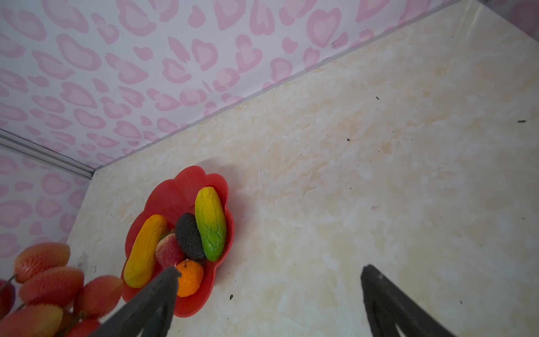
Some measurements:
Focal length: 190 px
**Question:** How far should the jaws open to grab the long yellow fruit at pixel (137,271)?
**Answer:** I'd say 4.2 centimeters.

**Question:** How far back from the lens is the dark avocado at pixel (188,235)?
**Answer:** 32.8 centimeters.

